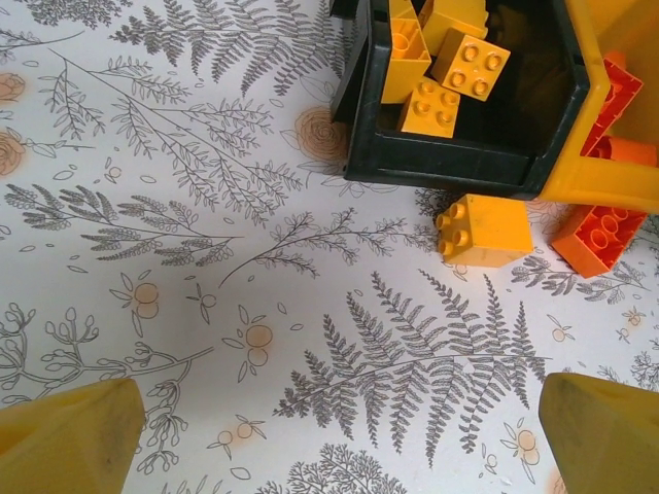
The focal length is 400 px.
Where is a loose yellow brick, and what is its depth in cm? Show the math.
Position in the image: (484, 228)
Edge pixels: (436, 227), (531, 234)
Span in pixels = sqrt((531 - 436)^2 + (234 - 227)^2) = 95 px
Physical span: about 5.2 cm
Distance = focal length * physical span / span in pixels = 400 * 5.2 / 95 = 21.9 cm
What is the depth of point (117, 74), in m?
0.227
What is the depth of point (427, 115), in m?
0.246
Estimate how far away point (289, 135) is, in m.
0.243
